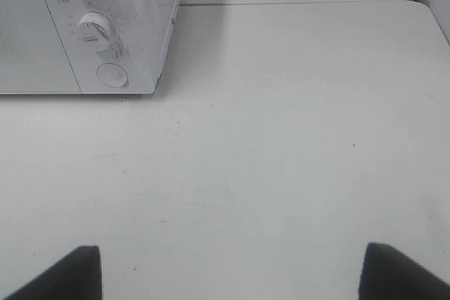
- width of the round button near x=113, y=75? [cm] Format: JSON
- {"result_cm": 3.5}
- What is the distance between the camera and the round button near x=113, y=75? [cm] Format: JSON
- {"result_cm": 51.0}
